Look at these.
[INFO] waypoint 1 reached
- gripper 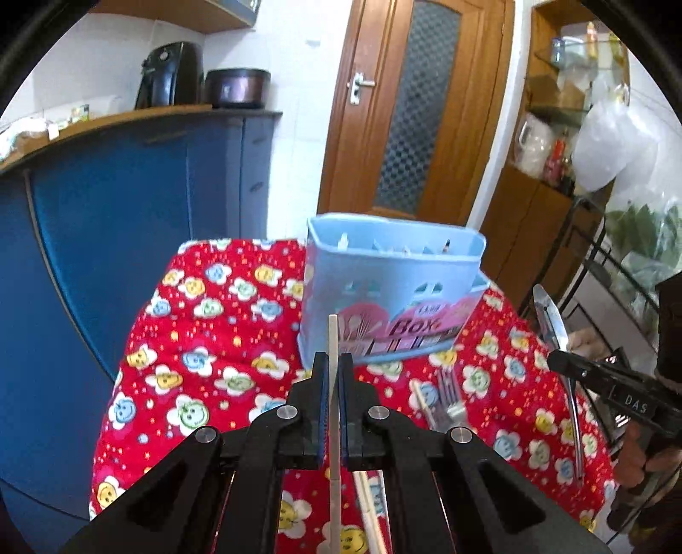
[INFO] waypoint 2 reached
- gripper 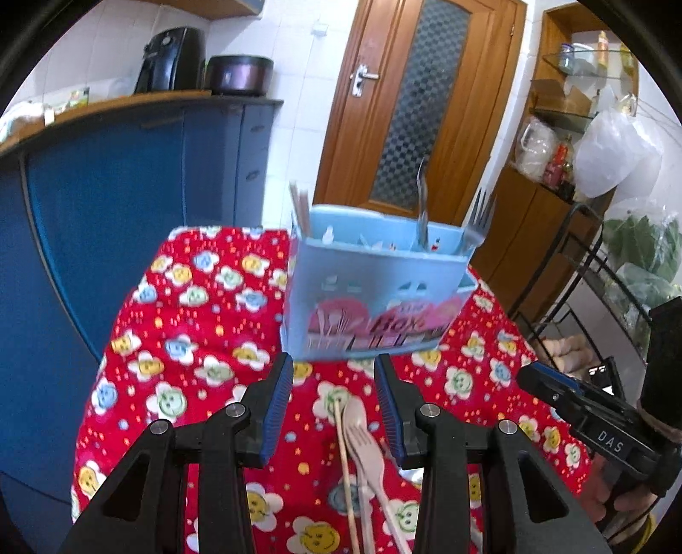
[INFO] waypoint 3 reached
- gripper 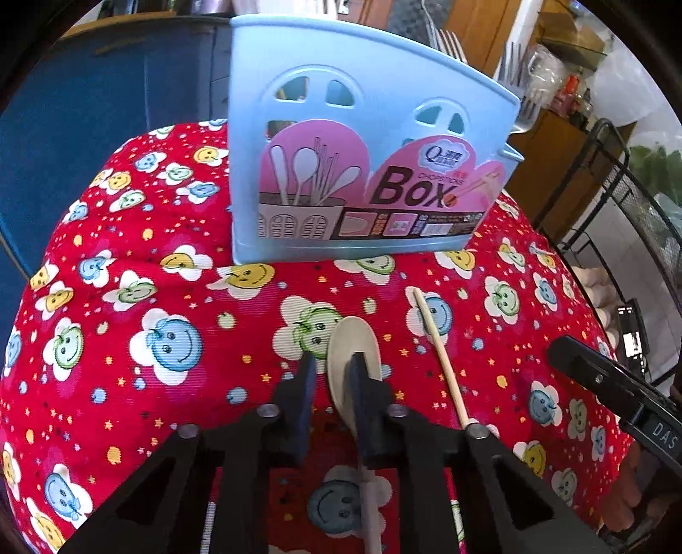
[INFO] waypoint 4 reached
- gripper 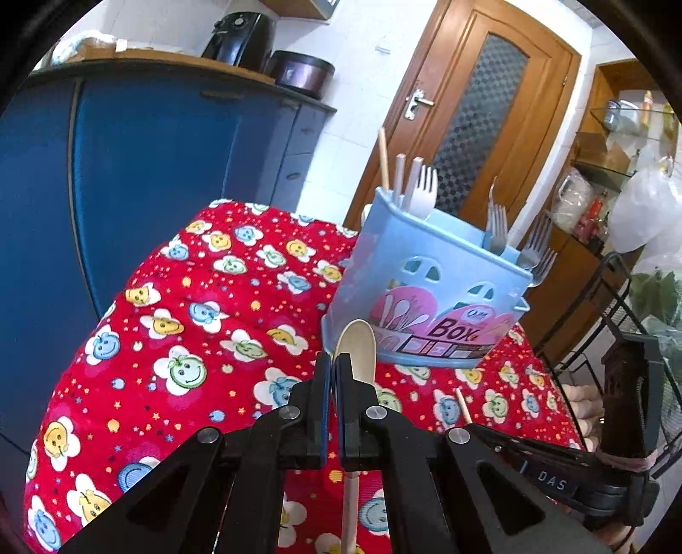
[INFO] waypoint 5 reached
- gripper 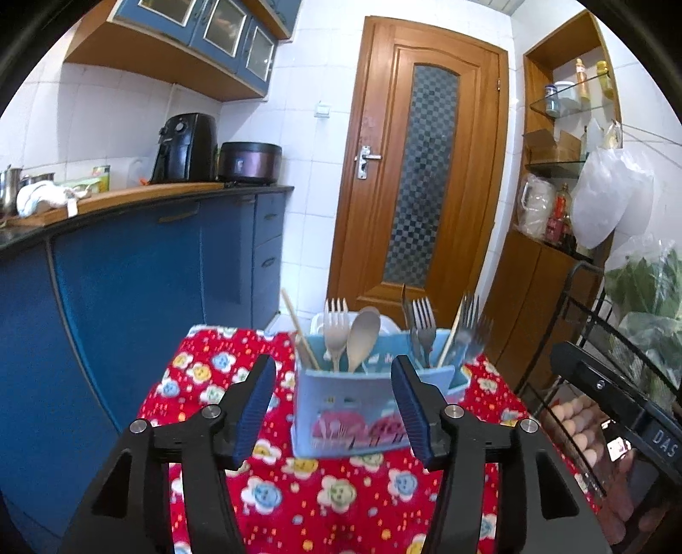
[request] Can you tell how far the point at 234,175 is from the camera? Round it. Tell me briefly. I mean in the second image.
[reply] Looks like 95 cm.
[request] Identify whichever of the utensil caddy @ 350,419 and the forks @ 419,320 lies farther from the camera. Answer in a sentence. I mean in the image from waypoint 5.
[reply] The forks are further.
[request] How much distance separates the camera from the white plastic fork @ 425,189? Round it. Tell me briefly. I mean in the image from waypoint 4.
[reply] Roughly 20 cm.
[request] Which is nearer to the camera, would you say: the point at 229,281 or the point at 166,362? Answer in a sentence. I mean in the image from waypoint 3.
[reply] The point at 166,362 sits closer.
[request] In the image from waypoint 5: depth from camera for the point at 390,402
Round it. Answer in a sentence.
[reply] The depth is 22 cm.
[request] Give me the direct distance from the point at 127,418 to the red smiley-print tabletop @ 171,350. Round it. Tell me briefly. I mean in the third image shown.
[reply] ~4 cm
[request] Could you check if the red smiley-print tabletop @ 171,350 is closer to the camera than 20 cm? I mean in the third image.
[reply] yep
